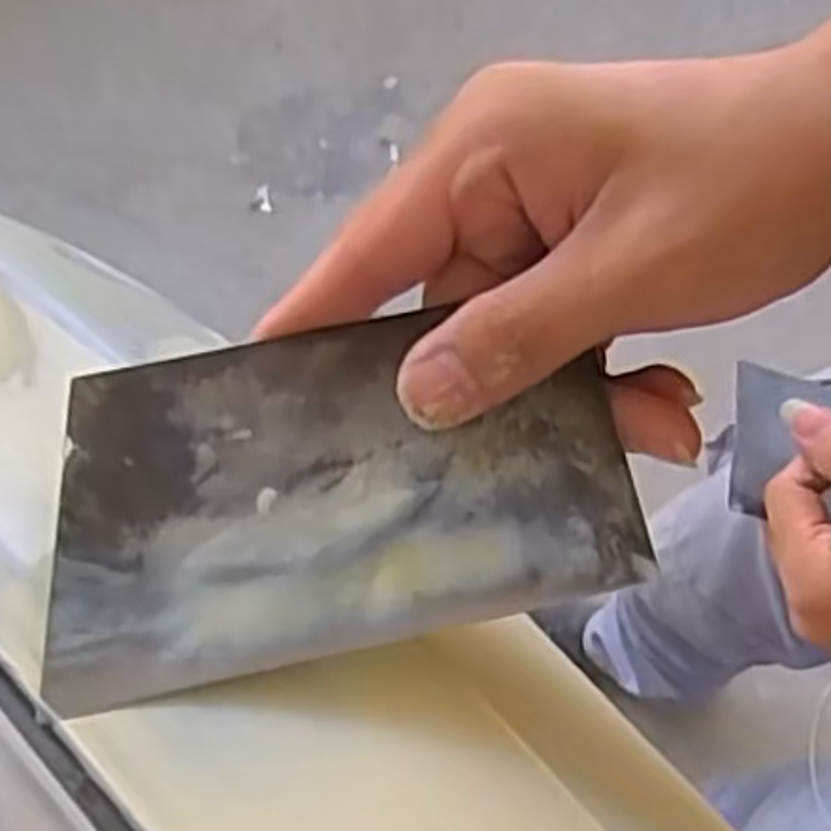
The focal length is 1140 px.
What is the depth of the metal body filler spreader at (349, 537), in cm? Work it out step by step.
Endpoints: (52, 553), (618, 432)
Real size ≈ 13.0 cm
Size in the image = sqrt((618 - 52)^2 + (553 - 432)^2) = 579 px
Depth = focal length * real size / size in the image = 1140 * 13.0 / 579 = 25.6 cm
